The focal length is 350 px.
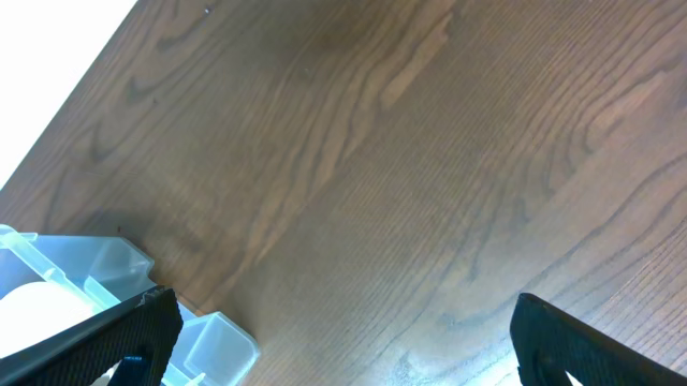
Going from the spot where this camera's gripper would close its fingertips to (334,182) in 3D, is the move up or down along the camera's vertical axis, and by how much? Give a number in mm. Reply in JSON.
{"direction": "up", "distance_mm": 44}

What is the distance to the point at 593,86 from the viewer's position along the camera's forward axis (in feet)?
1.07

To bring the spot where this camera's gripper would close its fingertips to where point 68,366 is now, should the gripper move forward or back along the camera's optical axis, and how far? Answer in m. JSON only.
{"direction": "back", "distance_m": 0.031}

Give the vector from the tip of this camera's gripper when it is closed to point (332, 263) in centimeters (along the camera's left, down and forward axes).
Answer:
(0.9, 4.3, 28.2)

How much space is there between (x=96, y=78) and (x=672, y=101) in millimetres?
647

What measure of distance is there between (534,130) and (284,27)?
11.47 inches

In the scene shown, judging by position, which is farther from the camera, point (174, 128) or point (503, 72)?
point (174, 128)

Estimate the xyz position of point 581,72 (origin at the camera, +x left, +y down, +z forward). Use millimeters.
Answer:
(-231, -114, 330)

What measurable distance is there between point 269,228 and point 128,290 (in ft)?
0.54

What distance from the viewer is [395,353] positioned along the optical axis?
1.175 feet

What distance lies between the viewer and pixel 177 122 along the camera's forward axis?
428 millimetres

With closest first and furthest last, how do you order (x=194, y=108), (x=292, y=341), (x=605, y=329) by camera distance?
(x=605, y=329) → (x=292, y=341) → (x=194, y=108)

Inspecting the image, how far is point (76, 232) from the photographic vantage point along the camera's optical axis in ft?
1.50

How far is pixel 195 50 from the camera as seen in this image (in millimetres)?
426

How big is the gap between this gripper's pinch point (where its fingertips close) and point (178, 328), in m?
0.05

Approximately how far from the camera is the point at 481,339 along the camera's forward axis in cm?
34.0

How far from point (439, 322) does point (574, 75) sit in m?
0.27

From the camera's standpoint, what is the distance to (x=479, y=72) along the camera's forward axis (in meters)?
0.35

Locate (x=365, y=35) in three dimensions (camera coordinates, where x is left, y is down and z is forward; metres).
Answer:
(-0.027, -0.170, 0.379)

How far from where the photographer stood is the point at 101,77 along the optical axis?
457 millimetres

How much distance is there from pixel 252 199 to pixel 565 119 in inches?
13.14

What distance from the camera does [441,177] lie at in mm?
355

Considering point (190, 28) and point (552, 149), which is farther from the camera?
point (190, 28)

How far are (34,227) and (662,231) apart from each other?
2.388 ft

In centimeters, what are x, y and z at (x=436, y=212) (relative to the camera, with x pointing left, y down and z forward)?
(-9.8, 2.2, 35.5)

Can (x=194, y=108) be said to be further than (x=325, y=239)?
Yes

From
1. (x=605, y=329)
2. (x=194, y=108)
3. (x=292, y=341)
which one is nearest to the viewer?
(x=605, y=329)
